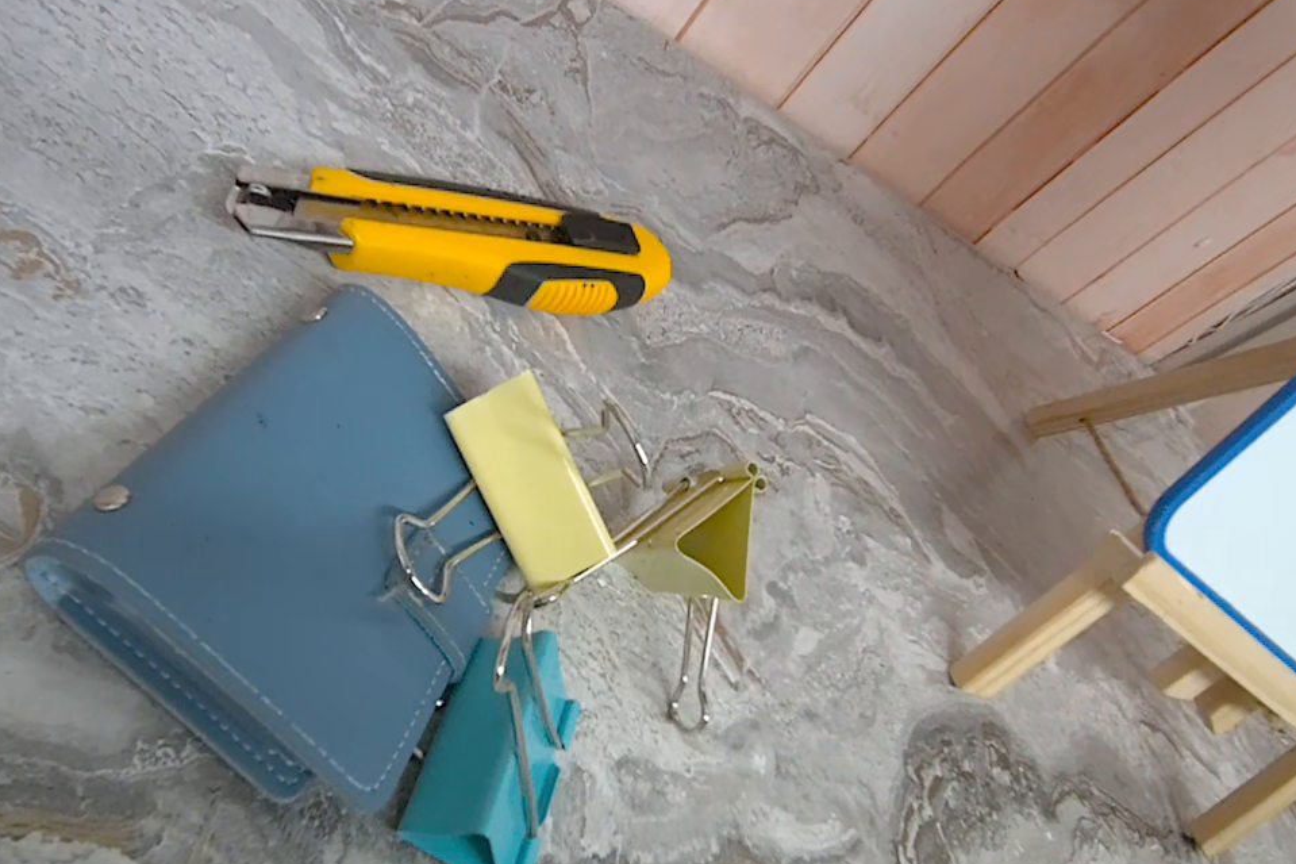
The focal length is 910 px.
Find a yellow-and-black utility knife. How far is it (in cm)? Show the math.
Location: (488, 241)
Edge pixels: (442, 284), (462, 185)
Size in the image = √((462 − 442)² + (284 − 185)²) = 101 px
True size ≈ 3.1 cm
Depth = focal length × true size ÷ size in the image = 910 × 3.1 ÷ 101 = 27.9 cm
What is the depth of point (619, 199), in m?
0.352
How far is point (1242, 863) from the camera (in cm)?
46.3
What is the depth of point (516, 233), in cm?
28.5
